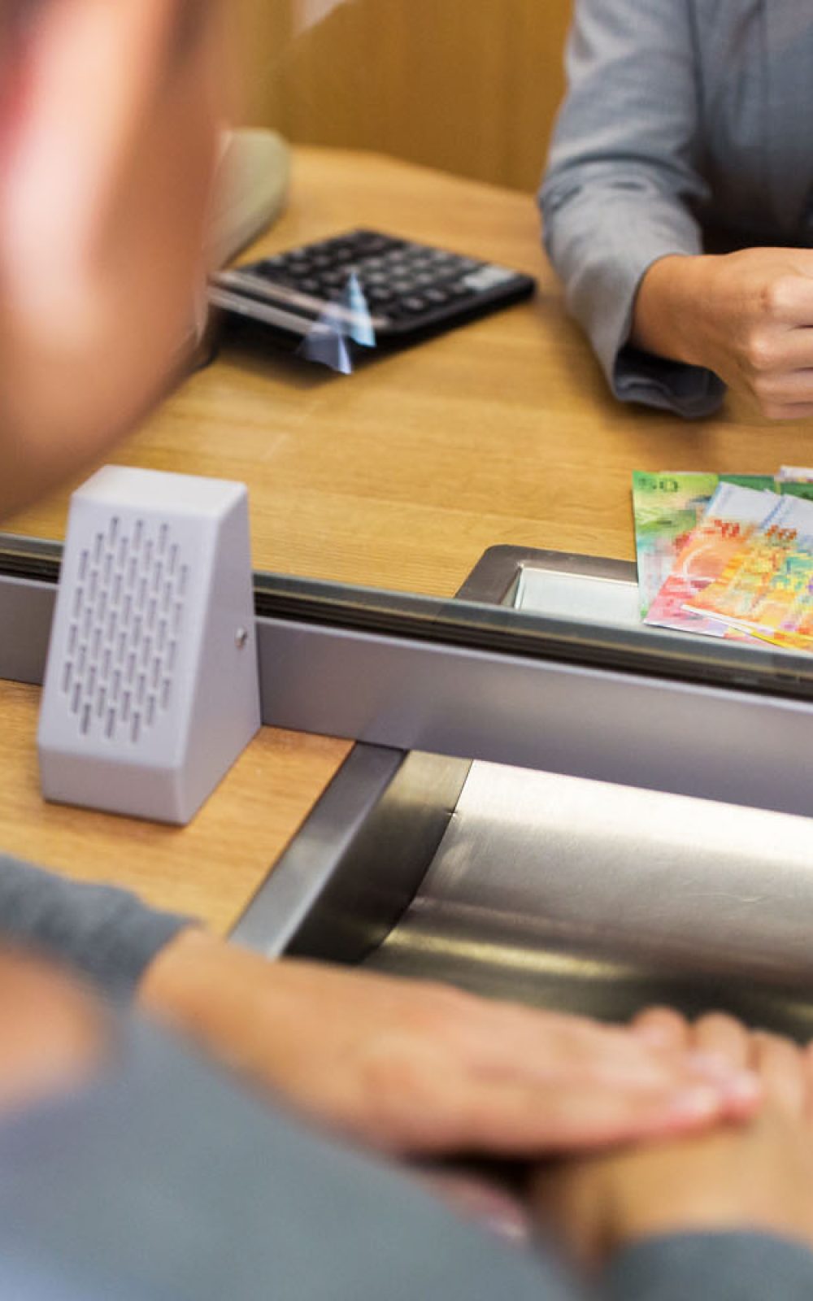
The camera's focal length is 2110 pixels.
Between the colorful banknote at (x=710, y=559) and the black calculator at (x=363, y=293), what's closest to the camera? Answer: The colorful banknote
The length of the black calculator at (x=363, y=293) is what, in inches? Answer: 6.8 inches
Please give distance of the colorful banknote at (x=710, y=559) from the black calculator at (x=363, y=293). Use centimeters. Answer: 27.1 centimeters
